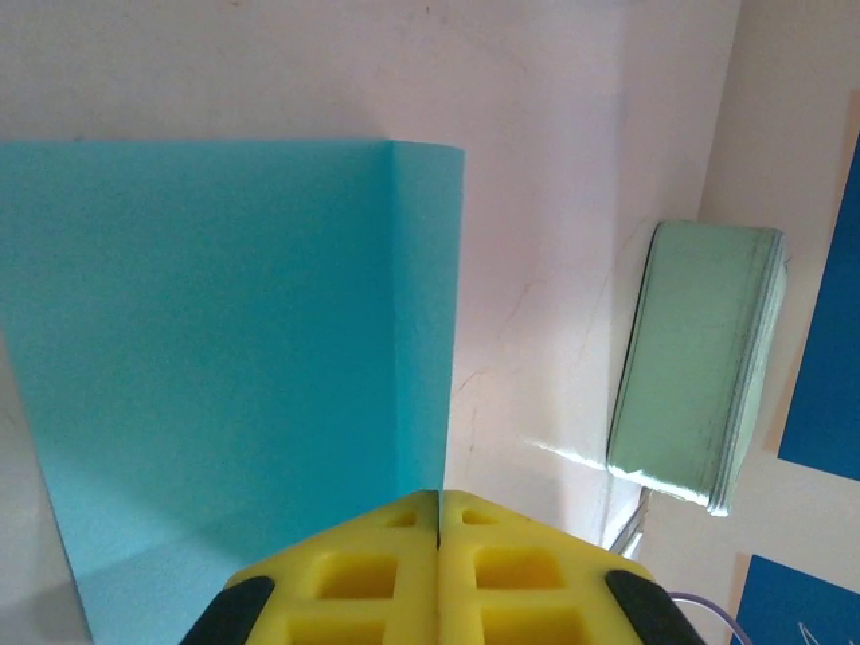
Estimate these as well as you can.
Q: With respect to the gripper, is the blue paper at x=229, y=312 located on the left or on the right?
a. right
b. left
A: b. left
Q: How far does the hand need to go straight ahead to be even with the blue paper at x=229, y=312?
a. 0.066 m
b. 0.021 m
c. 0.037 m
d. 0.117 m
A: c. 0.037 m
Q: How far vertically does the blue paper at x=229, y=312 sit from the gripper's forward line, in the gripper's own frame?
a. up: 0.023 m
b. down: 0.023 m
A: a. up: 0.023 m
